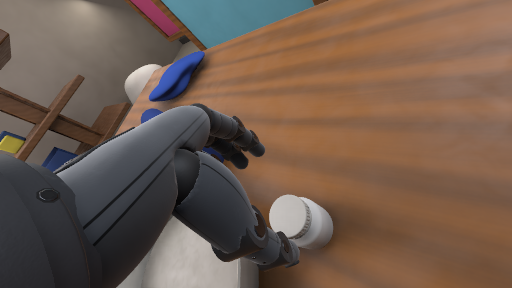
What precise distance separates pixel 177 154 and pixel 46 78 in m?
3.35

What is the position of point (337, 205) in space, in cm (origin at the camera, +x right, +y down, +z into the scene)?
(8.4, 6.4, 21.3)

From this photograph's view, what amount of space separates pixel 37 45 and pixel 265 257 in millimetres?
3446

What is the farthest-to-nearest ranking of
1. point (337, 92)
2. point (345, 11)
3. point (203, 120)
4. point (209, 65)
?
point (209, 65) > point (345, 11) > point (337, 92) > point (203, 120)

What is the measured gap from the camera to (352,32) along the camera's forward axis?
1.019 feet

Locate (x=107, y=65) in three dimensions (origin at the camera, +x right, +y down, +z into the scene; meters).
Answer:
(-1.993, -1.054, 2.771)

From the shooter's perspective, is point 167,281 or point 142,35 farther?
point 142,35

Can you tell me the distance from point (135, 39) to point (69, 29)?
0.73 metres

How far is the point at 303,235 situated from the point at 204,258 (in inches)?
6.55

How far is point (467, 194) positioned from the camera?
0.531 ft

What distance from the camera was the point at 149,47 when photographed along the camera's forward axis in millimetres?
3156

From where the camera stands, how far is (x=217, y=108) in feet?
1.43

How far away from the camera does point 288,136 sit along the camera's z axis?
11.48 inches

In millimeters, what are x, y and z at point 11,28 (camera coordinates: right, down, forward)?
(-2530, -1195, 2137)

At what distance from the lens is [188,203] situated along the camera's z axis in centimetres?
8.2

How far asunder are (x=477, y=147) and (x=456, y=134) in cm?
1.7

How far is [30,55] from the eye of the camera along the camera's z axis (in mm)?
2246

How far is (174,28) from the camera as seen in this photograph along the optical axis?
88.59 inches

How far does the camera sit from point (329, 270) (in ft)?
0.63

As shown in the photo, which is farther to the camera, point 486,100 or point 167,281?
point 167,281

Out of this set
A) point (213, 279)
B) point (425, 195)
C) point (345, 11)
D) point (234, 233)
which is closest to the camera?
point (234, 233)

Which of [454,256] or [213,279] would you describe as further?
[213,279]

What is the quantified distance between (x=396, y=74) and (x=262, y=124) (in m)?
0.19
